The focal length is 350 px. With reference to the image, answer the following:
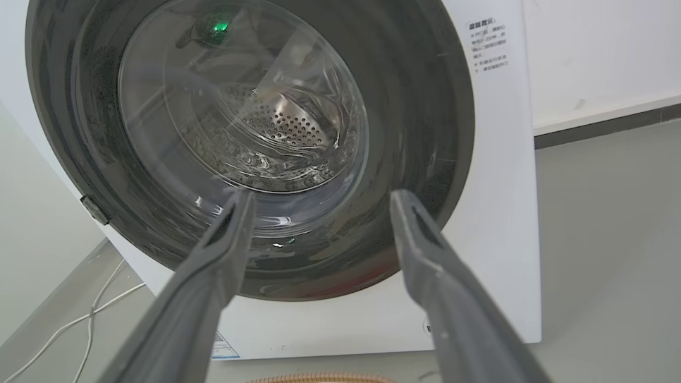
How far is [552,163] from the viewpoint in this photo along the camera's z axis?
98.4 cm

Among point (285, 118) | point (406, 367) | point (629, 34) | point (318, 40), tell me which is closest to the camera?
point (318, 40)

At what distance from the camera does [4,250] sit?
1.020m

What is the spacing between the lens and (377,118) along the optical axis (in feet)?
1.219

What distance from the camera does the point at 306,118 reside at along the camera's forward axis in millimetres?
449

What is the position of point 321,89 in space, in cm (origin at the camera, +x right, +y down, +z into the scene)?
(-2.3, -12.3, 41.2)

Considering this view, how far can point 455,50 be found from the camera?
12.01 inches

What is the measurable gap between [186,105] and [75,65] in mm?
130

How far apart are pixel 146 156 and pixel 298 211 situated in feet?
0.732

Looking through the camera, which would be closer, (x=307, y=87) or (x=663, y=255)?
(x=307, y=87)

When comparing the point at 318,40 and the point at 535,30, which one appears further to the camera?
the point at 535,30

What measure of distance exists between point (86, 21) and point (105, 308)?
110.0 centimetres

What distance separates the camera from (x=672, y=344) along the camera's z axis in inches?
21.22

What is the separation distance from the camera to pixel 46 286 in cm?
113.6

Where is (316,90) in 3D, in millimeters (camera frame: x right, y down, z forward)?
(-29, -122, 417)

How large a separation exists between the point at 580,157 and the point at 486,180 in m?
0.728

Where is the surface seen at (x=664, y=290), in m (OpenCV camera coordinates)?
(0.546, 0.166, 0.609)

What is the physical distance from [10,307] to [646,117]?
198.1 cm

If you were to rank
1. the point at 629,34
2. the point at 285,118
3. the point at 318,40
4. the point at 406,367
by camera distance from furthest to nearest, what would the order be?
the point at 629,34
the point at 406,367
the point at 285,118
the point at 318,40

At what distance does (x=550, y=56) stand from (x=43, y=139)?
3.599 ft

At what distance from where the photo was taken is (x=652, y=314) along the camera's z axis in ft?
1.922

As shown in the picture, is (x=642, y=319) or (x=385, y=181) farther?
(x=642, y=319)

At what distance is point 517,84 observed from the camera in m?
0.351
